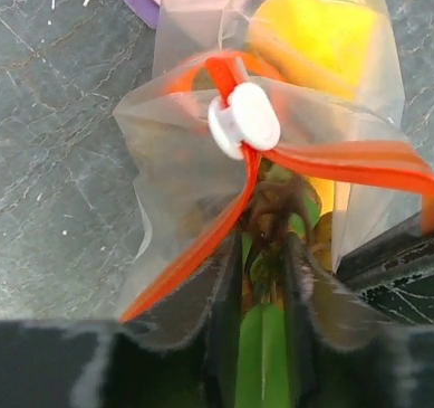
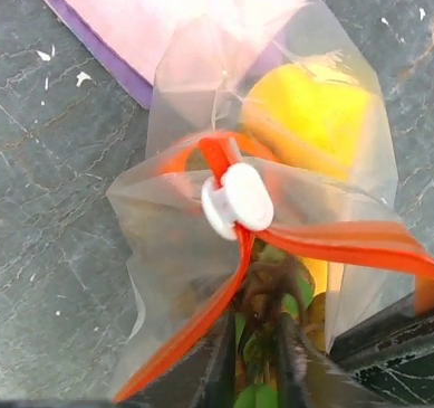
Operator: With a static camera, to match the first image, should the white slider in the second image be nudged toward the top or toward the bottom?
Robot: Toward the top
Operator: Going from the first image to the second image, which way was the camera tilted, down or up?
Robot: Up
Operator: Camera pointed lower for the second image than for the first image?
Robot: No
